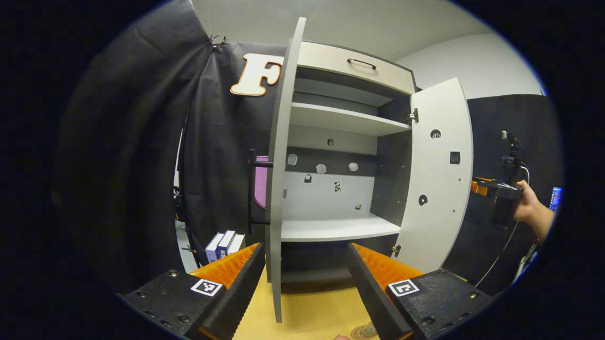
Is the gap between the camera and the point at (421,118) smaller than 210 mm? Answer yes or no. No.
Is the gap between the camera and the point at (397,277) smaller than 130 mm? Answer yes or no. Yes.
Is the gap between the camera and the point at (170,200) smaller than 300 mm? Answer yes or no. No.
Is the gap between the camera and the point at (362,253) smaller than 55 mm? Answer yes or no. No.
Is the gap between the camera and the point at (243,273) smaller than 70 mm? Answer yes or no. No.
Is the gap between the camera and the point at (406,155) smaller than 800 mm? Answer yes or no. Yes.
